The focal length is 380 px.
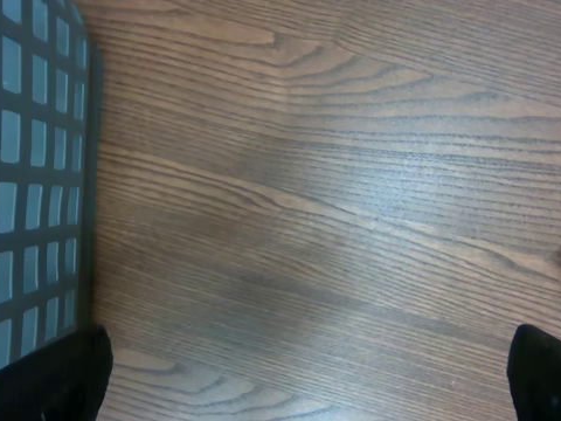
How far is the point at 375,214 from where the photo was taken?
1.004 feet

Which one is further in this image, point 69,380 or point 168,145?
point 168,145

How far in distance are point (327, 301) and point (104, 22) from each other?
295 millimetres

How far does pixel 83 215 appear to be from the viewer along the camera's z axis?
30.0 cm

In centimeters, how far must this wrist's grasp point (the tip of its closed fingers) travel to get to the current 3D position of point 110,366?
4.5

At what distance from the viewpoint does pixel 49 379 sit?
2.81 inches

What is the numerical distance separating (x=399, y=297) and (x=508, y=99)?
0.184 metres

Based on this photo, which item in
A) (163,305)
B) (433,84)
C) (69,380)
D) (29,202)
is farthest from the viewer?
(163,305)

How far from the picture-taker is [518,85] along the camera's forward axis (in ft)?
0.967

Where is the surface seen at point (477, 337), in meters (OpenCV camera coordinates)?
(0.162, 0.105, 0.301)

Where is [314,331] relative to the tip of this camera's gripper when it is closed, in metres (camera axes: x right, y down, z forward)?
(0.024, 0.066, 0.217)

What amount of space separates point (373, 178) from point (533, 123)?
13.8cm

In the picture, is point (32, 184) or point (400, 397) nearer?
point (32, 184)

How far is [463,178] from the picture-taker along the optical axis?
0.983 ft

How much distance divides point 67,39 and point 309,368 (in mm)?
299

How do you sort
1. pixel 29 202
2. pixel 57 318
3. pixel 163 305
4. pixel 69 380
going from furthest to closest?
1. pixel 163 305
2. pixel 57 318
3. pixel 29 202
4. pixel 69 380

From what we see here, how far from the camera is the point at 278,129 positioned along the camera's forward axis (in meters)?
0.312

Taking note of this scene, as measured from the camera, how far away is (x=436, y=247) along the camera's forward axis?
30.2cm

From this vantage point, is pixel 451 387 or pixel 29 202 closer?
pixel 29 202

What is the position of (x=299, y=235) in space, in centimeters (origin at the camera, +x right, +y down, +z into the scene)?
(1.6, 2.1, 31.2)

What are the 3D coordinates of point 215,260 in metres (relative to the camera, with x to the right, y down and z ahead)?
(-0.053, 0.041, 0.318)

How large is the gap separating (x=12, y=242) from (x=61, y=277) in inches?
2.45

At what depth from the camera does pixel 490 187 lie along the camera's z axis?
0.978 ft

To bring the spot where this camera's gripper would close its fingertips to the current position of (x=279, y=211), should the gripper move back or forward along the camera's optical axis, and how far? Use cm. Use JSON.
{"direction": "forward", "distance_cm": 21.8}

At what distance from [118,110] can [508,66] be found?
32.2 cm

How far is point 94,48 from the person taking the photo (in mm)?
308

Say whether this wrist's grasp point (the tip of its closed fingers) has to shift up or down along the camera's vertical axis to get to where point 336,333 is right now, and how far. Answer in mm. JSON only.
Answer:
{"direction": "down", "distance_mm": 68}
